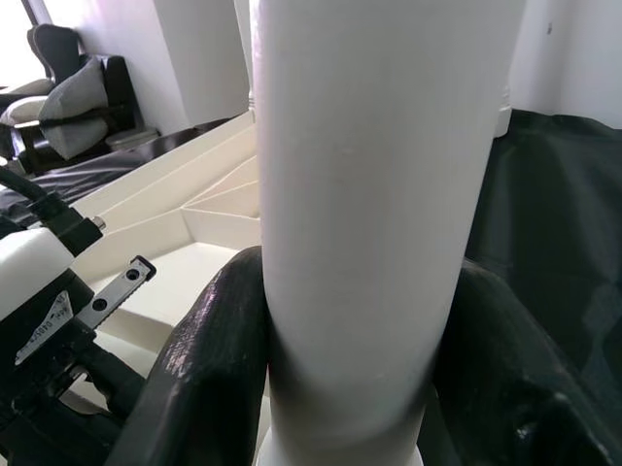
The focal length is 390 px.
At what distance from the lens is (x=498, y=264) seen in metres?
0.31

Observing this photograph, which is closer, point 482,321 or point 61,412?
point 482,321

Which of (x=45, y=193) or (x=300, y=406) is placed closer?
(x=300, y=406)

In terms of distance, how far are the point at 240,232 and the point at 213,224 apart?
34mm

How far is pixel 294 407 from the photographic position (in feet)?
0.24

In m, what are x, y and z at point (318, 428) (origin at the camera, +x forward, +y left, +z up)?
(0.071, -0.001, -0.037)

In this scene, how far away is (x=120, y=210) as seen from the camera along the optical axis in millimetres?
391

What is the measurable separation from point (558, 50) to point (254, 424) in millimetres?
595

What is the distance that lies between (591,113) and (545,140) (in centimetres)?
7.8

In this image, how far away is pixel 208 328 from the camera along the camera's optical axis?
0.195 ft

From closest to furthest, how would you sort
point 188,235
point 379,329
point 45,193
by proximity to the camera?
point 379,329 → point 45,193 → point 188,235

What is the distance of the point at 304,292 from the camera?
0.06 m

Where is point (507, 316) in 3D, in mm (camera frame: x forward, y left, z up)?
(61, -31, -14)

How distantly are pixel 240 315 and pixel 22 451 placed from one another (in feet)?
0.55

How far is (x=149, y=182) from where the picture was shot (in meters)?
0.42

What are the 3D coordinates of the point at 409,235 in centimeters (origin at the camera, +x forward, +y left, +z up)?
(5.6, -1.4, -0.1)

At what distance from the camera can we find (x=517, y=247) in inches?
12.80

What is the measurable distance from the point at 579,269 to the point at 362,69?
1.041 ft

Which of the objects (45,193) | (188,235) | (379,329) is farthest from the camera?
(188,235)

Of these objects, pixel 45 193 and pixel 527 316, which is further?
pixel 45 193

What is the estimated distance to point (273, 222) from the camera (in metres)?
0.06

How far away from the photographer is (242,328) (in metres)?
0.06

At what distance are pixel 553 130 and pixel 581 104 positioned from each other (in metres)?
0.06
